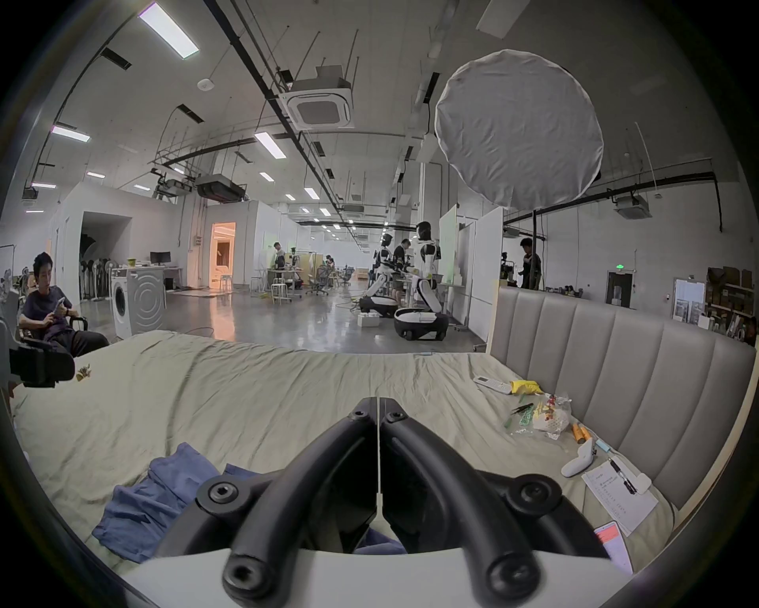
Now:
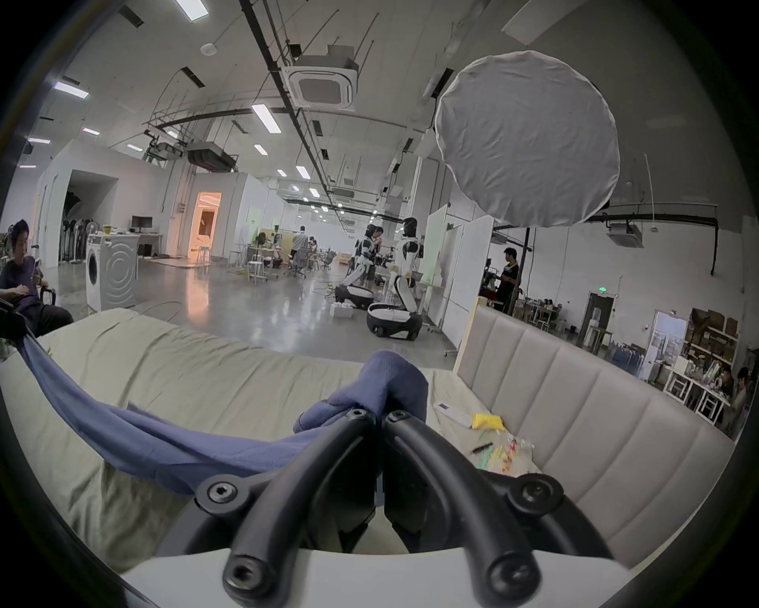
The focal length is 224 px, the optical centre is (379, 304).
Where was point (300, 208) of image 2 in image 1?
[312, 230]
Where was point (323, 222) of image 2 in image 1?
[336, 240]
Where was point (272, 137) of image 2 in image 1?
[277, 163]
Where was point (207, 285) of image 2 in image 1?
[232, 312]
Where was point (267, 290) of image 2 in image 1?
[292, 310]
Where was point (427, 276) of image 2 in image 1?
[447, 277]
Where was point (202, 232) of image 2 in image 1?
[219, 262]
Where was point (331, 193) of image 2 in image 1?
[342, 211]
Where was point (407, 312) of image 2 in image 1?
[433, 313]
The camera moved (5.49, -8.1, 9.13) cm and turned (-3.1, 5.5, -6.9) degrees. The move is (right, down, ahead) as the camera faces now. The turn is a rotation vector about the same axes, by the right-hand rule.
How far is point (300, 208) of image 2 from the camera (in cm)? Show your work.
Same point in image 1: (312, 230)
Lens distortion: too large to triangulate
Estimated depth ≈ 648.7 cm
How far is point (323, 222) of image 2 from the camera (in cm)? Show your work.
Same point in image 1: (336, 240)
Lens distortion: small
With the camera's turn undone = (336, 240) rotated by (3.1, -5.5, 6.9) degrees = (321, 219)
Disparity in y = 219 - 222 = -3 px, too small to triangulate
Estimated depth ≈ 666.9 cm
